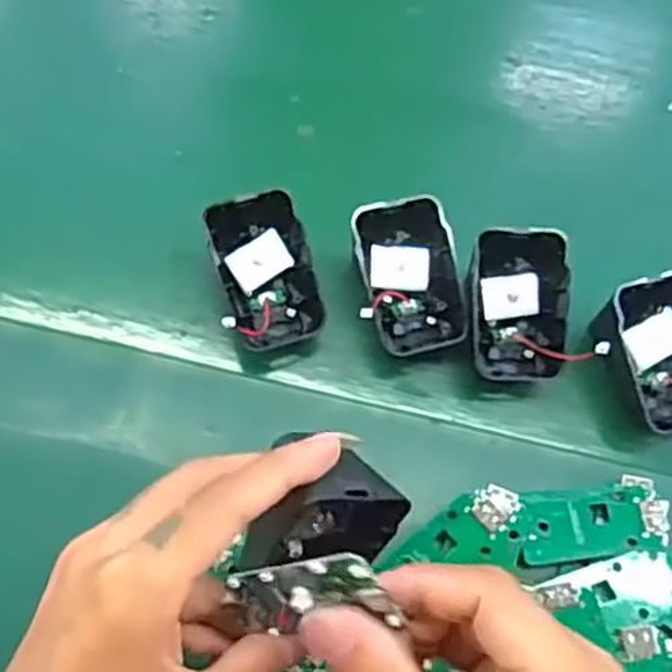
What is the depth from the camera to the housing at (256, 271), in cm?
37.9
